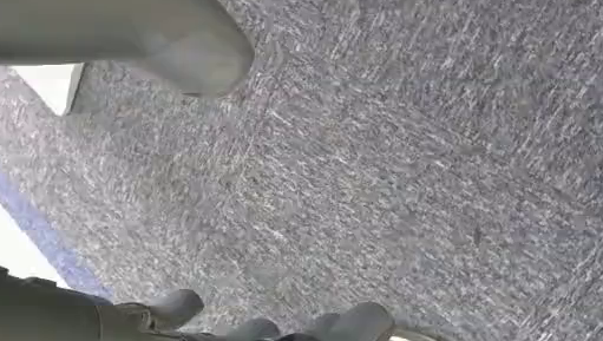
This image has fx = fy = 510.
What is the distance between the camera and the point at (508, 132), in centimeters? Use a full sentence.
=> Looking through the camera, the point at (508, 132) is about 69.2 cm away.
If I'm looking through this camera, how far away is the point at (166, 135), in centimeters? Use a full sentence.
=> The z-distance from the camera to the point at (166, 135) is 102.2 cm.
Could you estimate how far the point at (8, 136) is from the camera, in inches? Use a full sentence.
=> The point at (8, 136) appears at a camera distance of 52.6 in.
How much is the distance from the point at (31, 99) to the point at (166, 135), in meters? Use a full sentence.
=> From the point at (31, 99) to the point at (166, 135) it is 0.496 m.
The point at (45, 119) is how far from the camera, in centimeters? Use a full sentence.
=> The depth of the point at (45, 119) is 123.6 cm.
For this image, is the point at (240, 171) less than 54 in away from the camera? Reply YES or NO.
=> YES
